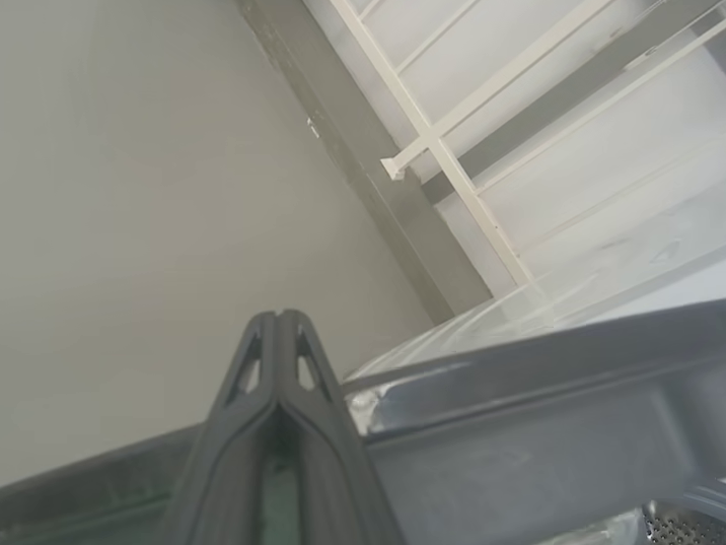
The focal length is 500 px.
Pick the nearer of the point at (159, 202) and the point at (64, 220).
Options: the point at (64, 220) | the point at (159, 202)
the point at (64, 220)
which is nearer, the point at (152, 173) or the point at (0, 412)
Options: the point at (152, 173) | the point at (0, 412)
the point at (0, 412)
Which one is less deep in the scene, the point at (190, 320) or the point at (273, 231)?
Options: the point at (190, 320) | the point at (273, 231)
the point at (190, 320)
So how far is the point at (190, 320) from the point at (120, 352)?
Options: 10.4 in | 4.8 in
4.8 in
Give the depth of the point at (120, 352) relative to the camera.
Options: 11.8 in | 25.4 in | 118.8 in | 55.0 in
25.4 in
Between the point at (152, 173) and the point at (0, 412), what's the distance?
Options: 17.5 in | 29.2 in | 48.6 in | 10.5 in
17.5 in
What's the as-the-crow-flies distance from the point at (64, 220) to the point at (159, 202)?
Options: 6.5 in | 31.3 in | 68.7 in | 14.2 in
6.5 in
